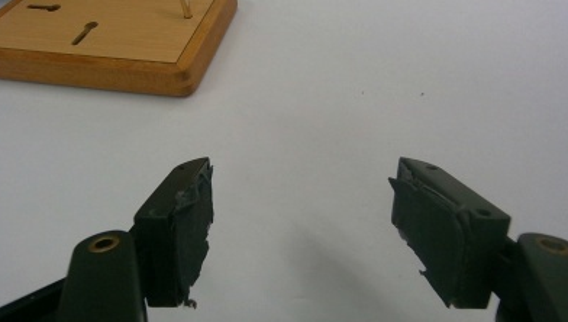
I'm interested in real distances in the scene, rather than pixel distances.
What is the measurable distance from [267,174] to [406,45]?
0.147 meters

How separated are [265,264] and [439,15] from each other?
23.7 cm

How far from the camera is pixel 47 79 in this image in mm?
207

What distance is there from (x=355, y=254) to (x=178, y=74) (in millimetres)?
142

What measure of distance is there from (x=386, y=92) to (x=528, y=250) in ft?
0.495

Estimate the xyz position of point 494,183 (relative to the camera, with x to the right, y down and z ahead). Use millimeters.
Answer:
(105, 11, 159)

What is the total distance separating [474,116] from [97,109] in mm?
231

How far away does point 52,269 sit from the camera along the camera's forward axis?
5.43 inches

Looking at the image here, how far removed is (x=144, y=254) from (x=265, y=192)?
94 millimetres

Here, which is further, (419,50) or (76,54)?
(419,50)

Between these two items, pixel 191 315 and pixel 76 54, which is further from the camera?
pixel 76 54

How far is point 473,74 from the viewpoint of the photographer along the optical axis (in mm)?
207

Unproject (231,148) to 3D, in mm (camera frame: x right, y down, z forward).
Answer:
(-30, -7, 176)

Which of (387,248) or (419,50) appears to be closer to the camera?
(387,248)

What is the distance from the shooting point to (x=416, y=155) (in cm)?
17.0

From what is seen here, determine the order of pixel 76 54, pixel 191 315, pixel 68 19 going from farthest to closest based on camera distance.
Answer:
pixel 68 19, pixel 76 54, pixel 191 315

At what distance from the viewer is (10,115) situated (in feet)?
0.644

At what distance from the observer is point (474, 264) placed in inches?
2.70

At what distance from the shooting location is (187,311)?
0.415 feet

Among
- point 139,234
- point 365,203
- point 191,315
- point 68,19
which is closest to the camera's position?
point 139,234

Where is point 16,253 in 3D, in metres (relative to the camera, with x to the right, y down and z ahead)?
(-0.125, 0.043, 0.142)

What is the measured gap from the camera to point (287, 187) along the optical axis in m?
0.160

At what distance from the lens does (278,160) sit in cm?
17.0
